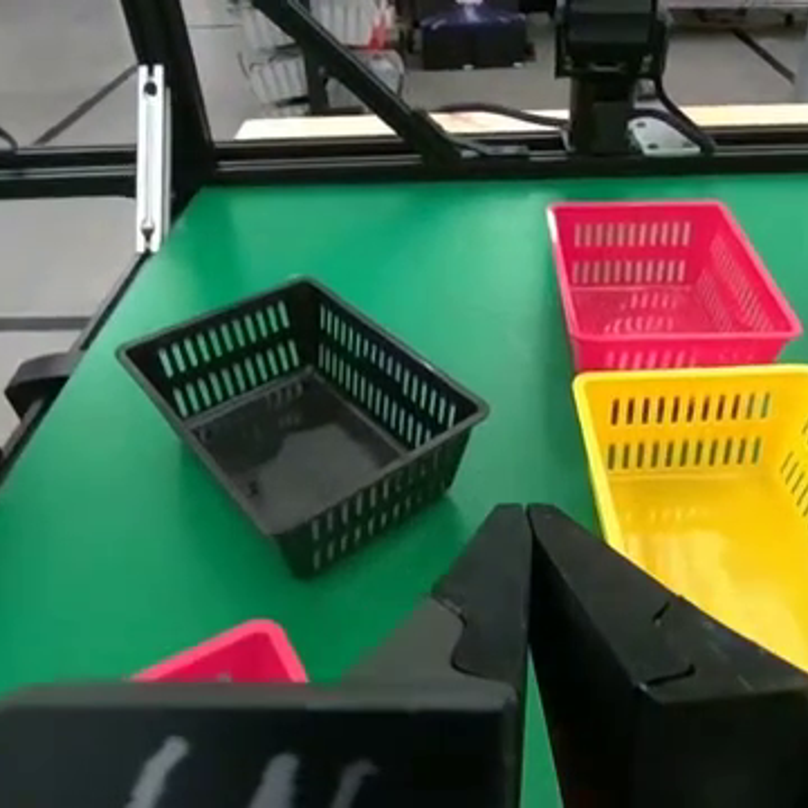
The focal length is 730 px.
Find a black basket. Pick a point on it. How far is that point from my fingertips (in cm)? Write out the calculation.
Where the fingertips would meet: at (524, 532), depth ≈ 10.9 cm
Black basket: at (322, 418), depth ≈ 38.6 cm
Forward = object depth − fingertip depth = 38.6 − 10.9 = 27.7 cm
Right of the fingertips ≈ -8.0 cm
Down from the fingertips ≈ -1.3 cm
Straight-line distance = √(forward² + right² + down²) = √(27.7² + (-8.0)² + (-1.3)²) = 28.9 cm
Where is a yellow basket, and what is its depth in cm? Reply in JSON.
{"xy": [755, 506], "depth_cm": 32.6}
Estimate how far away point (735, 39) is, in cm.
365.6
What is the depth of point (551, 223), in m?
0.426
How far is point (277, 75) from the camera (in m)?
2.350
